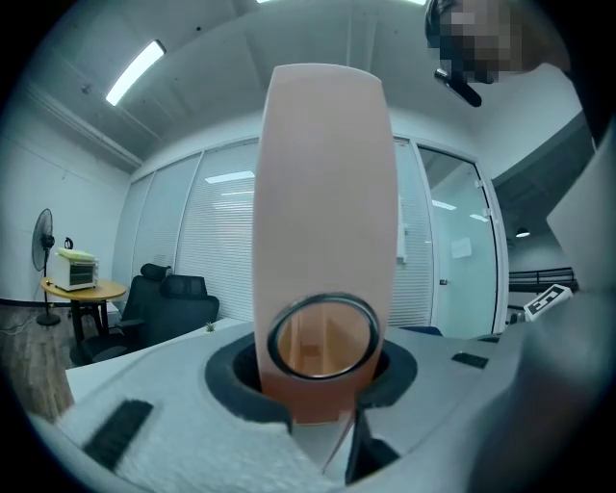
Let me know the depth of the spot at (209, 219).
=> 110.1 cm
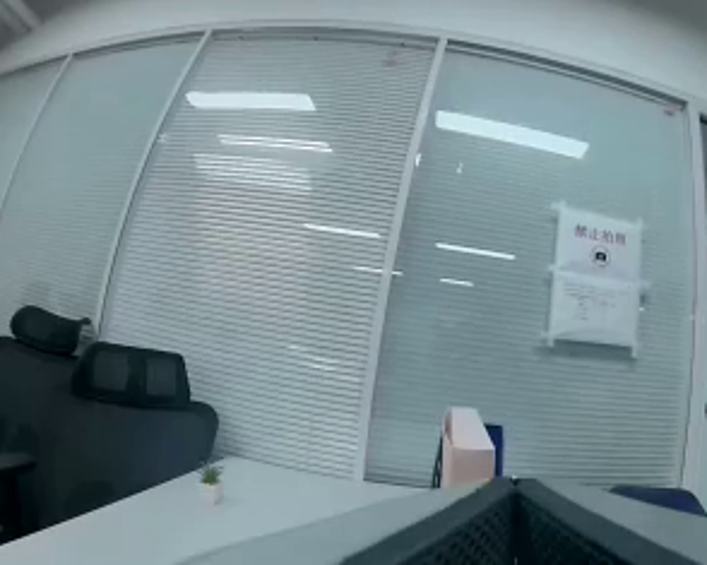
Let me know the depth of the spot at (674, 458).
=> 80.0 cm
